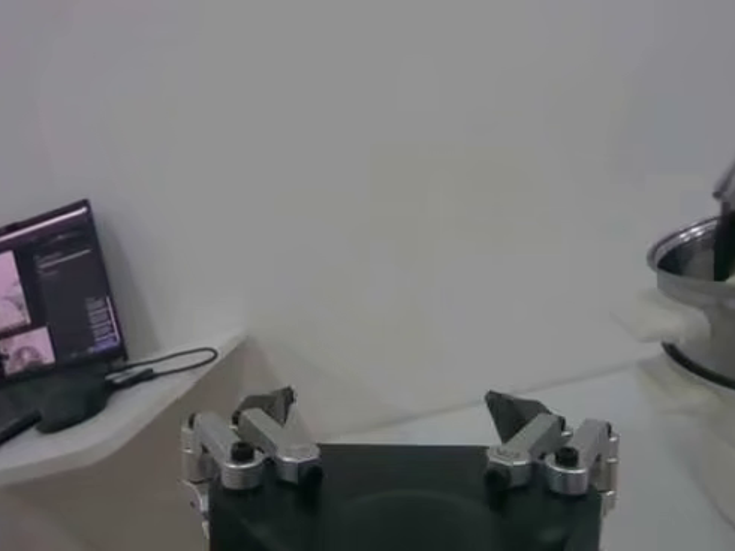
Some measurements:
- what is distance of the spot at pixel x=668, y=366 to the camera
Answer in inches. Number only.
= 15.5
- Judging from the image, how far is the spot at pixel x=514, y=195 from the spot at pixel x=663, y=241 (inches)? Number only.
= 10.1
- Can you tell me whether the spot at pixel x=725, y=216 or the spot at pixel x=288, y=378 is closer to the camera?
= spot at pixel x=725, y=216
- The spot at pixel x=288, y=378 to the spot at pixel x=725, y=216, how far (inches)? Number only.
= 23.8
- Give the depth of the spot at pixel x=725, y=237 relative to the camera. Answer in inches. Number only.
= 14.8
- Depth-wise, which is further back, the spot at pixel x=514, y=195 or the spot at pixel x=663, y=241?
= spot at pixel x=514, y=195
